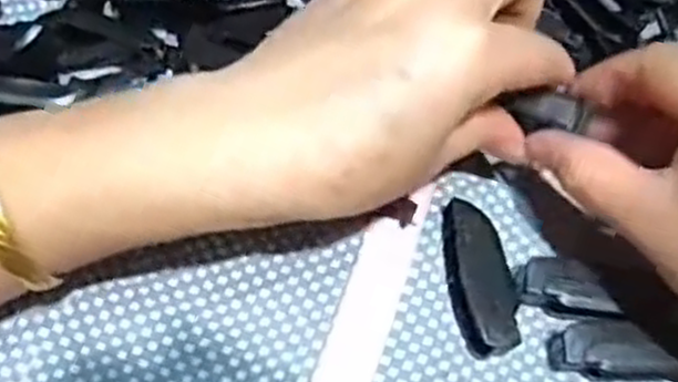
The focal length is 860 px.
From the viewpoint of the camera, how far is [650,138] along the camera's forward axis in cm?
29.6

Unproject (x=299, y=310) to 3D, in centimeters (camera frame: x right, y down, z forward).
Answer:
(-1.4, 4.2, 30.0)

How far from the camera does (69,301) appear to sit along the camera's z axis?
294 mm

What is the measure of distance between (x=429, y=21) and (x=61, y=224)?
0.119m

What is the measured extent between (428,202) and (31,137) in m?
0.145

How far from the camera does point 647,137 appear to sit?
0.296m

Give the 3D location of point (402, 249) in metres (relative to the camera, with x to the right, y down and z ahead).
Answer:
(0.023, 0.021, 0.313)

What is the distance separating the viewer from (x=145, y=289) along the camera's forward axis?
299 mm

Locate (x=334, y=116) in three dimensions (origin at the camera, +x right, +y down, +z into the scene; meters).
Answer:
(-0.001, -0.021, 0.242)

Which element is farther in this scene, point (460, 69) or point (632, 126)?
point (632, 126)

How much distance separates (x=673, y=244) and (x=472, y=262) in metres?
0.069

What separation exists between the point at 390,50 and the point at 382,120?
0.021 metres

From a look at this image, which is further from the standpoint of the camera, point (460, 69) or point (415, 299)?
point (415, 299)

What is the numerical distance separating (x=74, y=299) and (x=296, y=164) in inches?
4.17

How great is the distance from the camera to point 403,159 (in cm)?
24.7

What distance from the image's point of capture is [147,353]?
289mm

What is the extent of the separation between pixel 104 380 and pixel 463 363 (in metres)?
0.122

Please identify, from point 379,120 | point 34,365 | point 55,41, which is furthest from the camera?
point 55,41

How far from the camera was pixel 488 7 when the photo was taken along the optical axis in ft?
0.854

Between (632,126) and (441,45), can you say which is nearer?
(441,45)

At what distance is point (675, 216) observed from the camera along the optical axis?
0.249 m

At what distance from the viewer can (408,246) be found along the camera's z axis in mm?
313

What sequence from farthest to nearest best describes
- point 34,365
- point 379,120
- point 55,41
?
point 55,41 > point 34,365 > point 379,120
